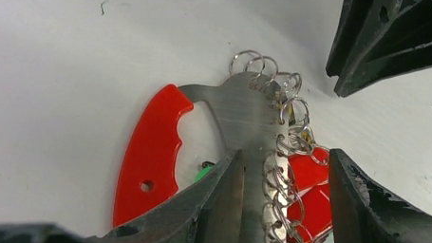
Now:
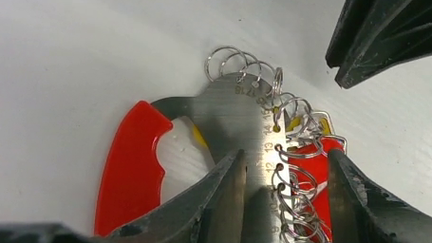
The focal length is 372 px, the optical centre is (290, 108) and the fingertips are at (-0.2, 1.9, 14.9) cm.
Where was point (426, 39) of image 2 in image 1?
[403, 61]
